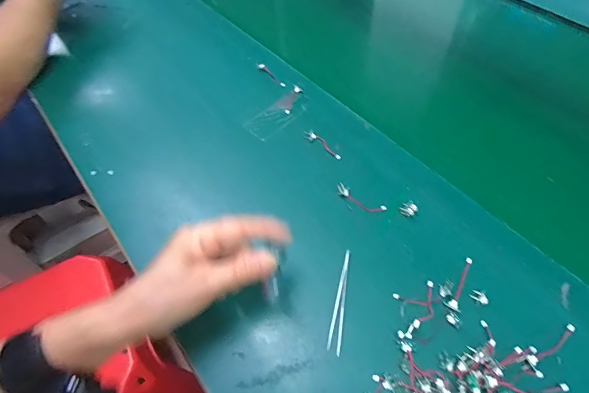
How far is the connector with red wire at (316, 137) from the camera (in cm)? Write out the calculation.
Opposite edges: (304, 132), (341, 159)
Physical size parallel to the image plane: about 6.1 cm
Size in the image = sqrt((341 - 304)^2 + (159 - 132)^2) = 46 px
Focal length: about 340 px
Distance = focal length * physical size / size in the image = 340 * 6.1 / 46 = 45.1 cm
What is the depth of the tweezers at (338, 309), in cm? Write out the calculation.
Opposite edges: (348, 249), (336, 355)
Physical size parallel to the image plane: about 10.6 cm
Size in the image = sqrt((348 - 336)^2 + (355 - 249)^2) = 107 px
Distance = focal length * physical size / size in the image = 340 * 10.6 / 107 = 33.7 cm
